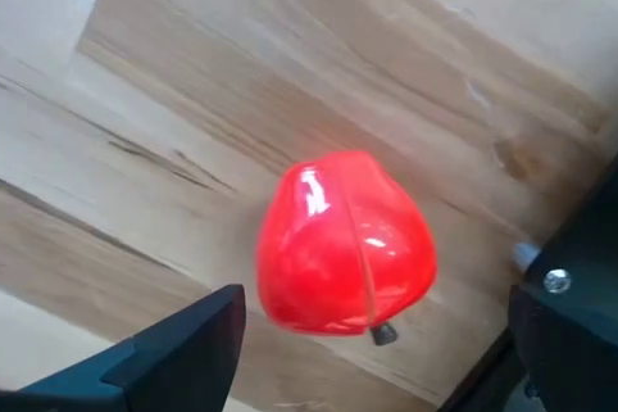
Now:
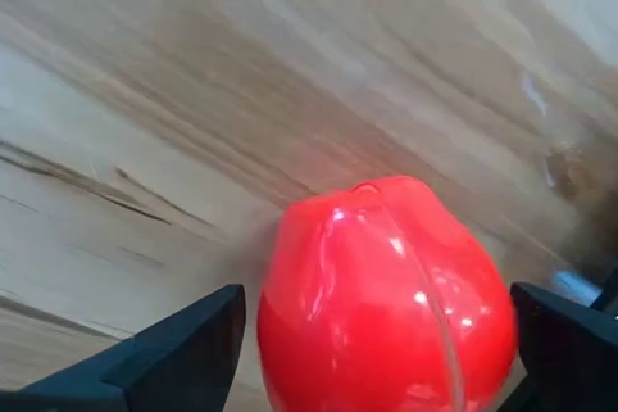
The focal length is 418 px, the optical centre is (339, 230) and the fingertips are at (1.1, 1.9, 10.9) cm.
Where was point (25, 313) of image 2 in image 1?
[120, 247]
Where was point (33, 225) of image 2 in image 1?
[128, 187]
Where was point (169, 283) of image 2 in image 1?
[206, 230]
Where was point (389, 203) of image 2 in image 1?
[344, 167]
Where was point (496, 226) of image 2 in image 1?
[457, 200]
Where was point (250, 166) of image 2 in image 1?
[264, 150]
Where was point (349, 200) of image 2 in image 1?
[316, 165]
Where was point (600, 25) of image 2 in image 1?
[529, 40]
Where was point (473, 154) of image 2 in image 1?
[431, 141]
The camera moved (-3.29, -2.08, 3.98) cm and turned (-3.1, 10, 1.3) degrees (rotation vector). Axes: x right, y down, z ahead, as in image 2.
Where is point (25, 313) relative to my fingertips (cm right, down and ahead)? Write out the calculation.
Same point in image 1: (120, 247)
Lens distortion: small
Corrected for the turn = (120, 247) rotated by (3.1, -10, -1.3) degrees = (17, 231)
Parallax in y = 231 − 313 = -82 px
Pixels from centre = 231 − 230 = 1 px
Depth = (focal length × move down − pixels from centre × move ahead) / parallax = (418 × (-2.08) − 1 × 3.98) / (-82) = (-869.44 − 3.98) / (-82) = -873.42 / (-82) = 10.7 cm
Right of the camera = (x − centre x) × depth / focal length = (25 − 339) × 10.7 / 418 = -8.0 cm
Down from the camera = (y − centre y) × depth / focal length = (313 − 230) × 10.7 / 418 = 2.1 cm
Offset = (right, down, depth) − fingertips = (-8.0, 2.1, 10.7) − (1.1, 1.9, 10.9) = (-9.1, 0.2, -0.2) cm
Between the fingers? no
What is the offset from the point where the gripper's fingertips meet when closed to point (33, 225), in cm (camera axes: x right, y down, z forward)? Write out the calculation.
Same point in image 1: (128, 187)
Lens distortion: small
Corrected for the turn = (128, 187) rotated by (3.1, -10, -1.3) degrees = (23, 164)
Parallax in y = 164 − 225 = -61 px
Pixels from centre = 164 − 230 = -66 px
Depth = (focal length × move down − pixels from centre × move ahead) / parallax = (418 × (-2.08) − (-66) × 3.98) / (-61) = (-869.44 − (-262.68)) / (-61) = -606.76 / (-61) = 9.9 cm
Right of the camera = (x − centre x) × depth / focal length = (33 − 339) × 9.9 / 418 = -7.2 cm
Down from the camera = (y − centre y) × depth / focal length = (225 − 230) × 9.9 / 418 = -0.1 cm
Offset = (right, down, depth) − fingertips = (-7.2, -0.1, 9.9) − (1.1, 1.9, 10.9) = (-8.3, -2.0, -1.0) cm
Between the fingers? no
